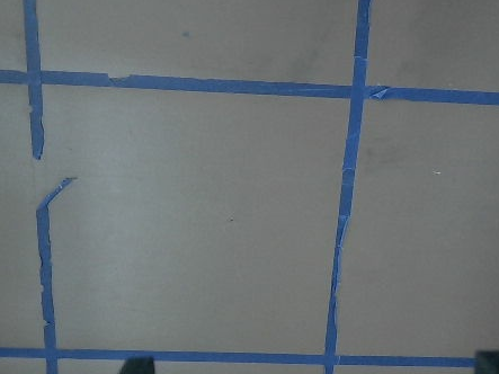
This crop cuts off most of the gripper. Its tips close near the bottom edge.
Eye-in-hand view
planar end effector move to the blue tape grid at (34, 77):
left by 0.19 metres, up by 0.11 metres
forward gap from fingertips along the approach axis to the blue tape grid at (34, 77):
0.24 metres
